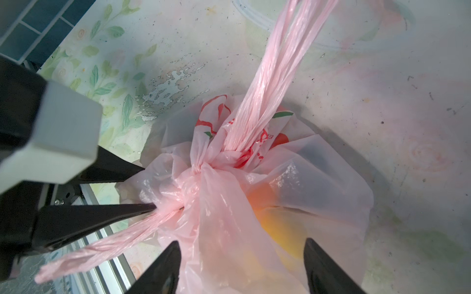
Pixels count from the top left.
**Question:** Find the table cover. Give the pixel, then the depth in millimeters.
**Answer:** (382, 89), 216mm

